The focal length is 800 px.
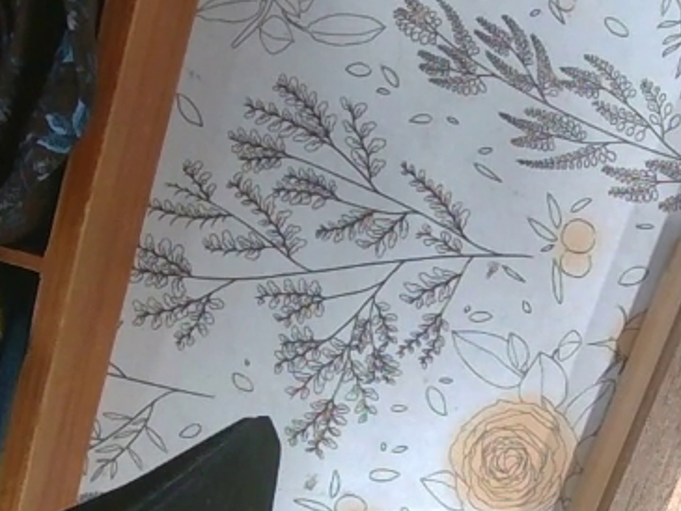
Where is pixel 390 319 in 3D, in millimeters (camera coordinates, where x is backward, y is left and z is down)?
(-238, -15, 19)

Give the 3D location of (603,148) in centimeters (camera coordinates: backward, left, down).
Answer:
(-23.1, -7.8, -3.2)

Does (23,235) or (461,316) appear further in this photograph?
(461,316)

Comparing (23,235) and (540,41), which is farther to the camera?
(540,41)

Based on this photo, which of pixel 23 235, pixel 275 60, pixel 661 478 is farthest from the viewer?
pixel 275 60

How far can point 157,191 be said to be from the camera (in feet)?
0.780

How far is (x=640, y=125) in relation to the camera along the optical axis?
0.755ft

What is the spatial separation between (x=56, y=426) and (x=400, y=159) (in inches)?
4.41

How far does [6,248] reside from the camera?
0.191 meters

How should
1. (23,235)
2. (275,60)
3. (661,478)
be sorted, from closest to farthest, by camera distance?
(23,235), (661,478), (275,60)

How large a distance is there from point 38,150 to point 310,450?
4.60 inches

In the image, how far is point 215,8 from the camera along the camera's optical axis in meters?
0.233

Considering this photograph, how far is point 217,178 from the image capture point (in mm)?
237

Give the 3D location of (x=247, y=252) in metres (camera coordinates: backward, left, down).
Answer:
(-0.238, 0.025, 0.000)

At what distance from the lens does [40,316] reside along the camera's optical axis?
0.625 ft

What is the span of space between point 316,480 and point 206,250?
0.243 ft

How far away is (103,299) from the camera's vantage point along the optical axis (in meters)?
0.221

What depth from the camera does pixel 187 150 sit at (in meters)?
0.236

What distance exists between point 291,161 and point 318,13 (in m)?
0.040

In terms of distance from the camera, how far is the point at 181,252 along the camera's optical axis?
23.9cm

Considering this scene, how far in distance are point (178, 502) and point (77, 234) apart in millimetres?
94

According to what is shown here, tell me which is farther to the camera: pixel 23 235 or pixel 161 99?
pixel 161 99

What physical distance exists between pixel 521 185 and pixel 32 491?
0.148 m
